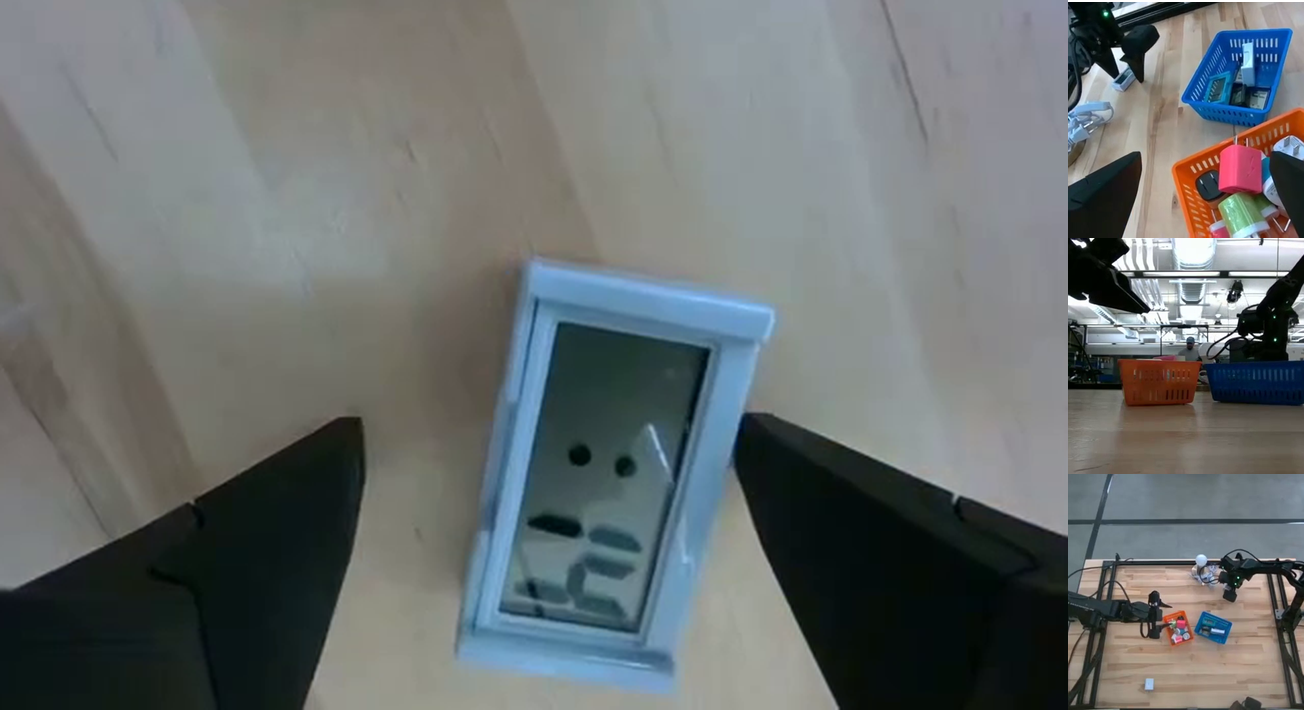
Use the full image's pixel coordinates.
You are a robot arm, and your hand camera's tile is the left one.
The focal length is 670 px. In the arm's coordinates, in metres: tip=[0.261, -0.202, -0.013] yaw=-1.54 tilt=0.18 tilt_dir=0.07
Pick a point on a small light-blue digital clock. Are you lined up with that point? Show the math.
Small light-blue digital clock: pixel (616, 472)
Going straight down, the gripper lands at: (570, 450)
Error right in the picture ~ 0.007 m
Error up in the picture ~ -0.001 m
Picture right, in the arm's axes = (cos(yaw), sin(yaw)) = (cos(-1.54), sin(-1.54)) = (0.031, -1.000)
Picture up, in the arm's axes = (-sin(yaw), cos(yaw)) = (1.000, 0.031)
Move = error right * picture right + error up * picture up = 0.007 * (0.031, -1.000) + (-0.001) * (1.000, 0.031) = (-0.001, -0.007) m
Goal = tip + move = (0.261, -0.202) + (-0.001, -0.007) = (0.260, -0.209) m
Length of the move = sqrt((-0.001)**2 + (-0.007)**2) = 0.007 m
Lined up (within 0.02 m)? 0.007 < 0.02, so yes
